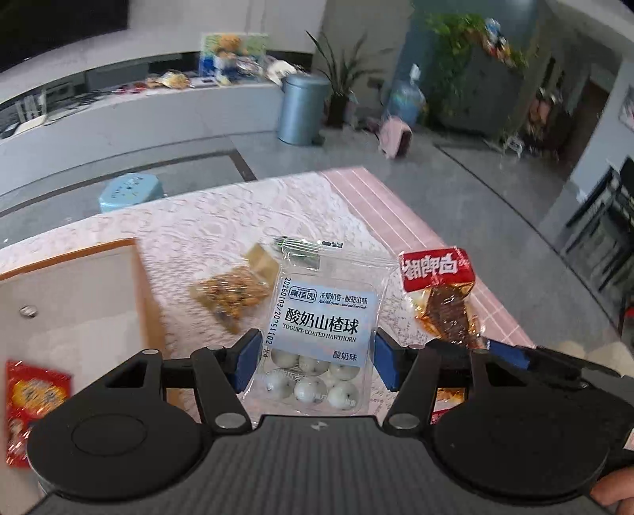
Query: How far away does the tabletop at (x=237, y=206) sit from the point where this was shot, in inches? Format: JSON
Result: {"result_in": 18.4}
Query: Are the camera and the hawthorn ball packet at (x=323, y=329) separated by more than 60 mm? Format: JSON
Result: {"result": true}
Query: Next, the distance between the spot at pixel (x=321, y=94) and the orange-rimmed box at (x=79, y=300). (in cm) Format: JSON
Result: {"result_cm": 152.1}
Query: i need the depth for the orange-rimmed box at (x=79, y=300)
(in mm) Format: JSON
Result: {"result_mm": 246}
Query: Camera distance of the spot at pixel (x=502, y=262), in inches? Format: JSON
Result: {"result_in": 49.0}
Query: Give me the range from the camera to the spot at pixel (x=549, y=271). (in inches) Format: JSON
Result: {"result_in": 51.6}
